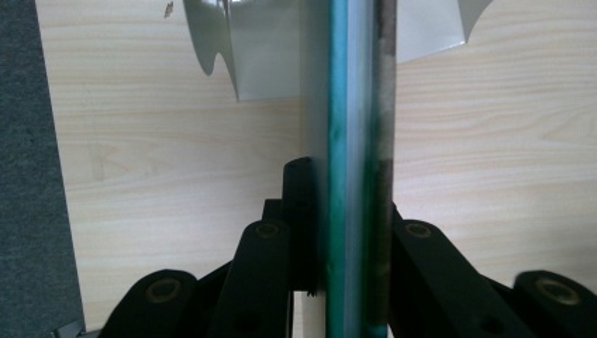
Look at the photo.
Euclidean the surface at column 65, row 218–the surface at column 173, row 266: 30.7 inches
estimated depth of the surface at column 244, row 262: 2.5 inches
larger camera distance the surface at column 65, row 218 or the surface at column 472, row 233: The surface at column 65, row 218
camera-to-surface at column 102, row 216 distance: 11.6 inches
